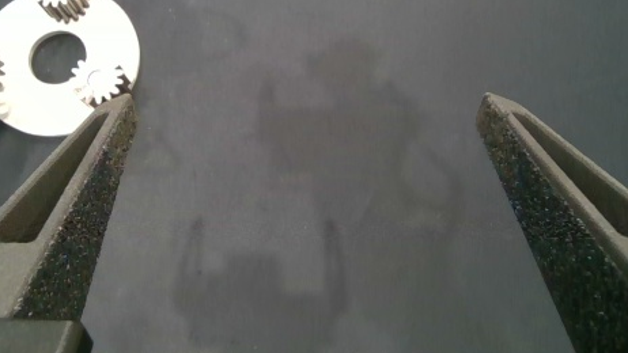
[request] Is the silver planetary gear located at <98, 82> wider than a width of 12 mm?
A: Yes
B: No
[reply] A: Yes
[request] Tell me: right or left, which way does the white disc have to move to be centred across the width of the photo?
A: right
B: left
[reply] A: right
[request] In the wrist camera's frame, what's the left/right, up/down and forward/back translation from the white disc located at <40, 107> to the silver planetary gear located at <98, 82>?
A: right 49 mm, up 22 mm, forward 1 mm
B: left 49 mm, up 22 mm, forward 1 mm
C: left 49 mm, down 22 mm, forward 1 mm
D: right 49 mm, down 22 mm, forward 1 mm
[reply] A: right 49 mm, up 22 mm, forward 1 mm
